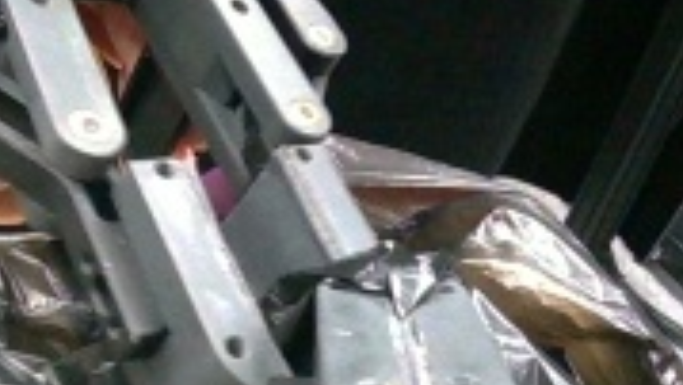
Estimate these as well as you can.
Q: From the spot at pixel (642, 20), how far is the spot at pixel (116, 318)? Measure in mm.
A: Measured point to point, the spot at pixel (642, 20) and the spot at pixel (116, 318) are 1739 millimeters apart.
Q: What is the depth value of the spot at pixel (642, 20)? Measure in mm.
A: The z-distance from the camera to the spot at pixel (642, 20) is 1693 millimeters.
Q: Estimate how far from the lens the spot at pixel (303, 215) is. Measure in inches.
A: The spot at pixel (303, 215) lies at roughly 4.9 inches from the camera.
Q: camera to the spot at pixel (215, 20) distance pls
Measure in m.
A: The range from the camera to the spot at pixel (215, 20) is 0.147 meters.
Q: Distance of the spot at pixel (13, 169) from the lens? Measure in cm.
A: The depth of the spot at pixel (13, 169) is 11.0 centimeters.
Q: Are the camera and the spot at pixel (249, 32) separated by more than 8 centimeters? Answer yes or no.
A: Yes.
